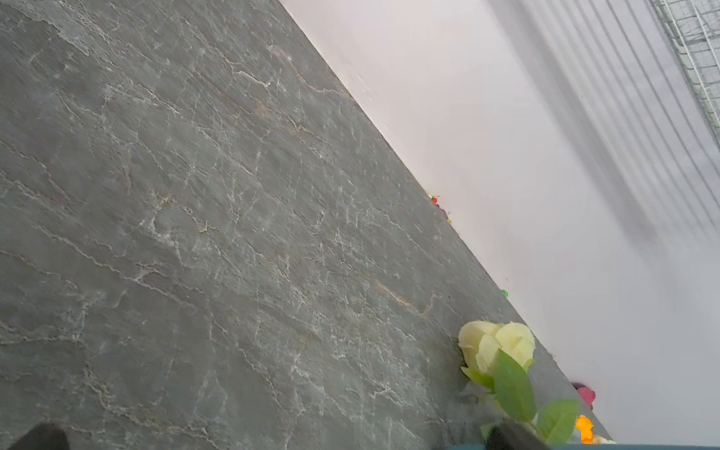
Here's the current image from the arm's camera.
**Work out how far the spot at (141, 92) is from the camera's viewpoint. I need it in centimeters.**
~27.0 cm

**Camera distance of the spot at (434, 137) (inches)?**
~22.7 in

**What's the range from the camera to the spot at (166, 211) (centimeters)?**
~25.8 cm

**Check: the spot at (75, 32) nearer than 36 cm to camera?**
yes

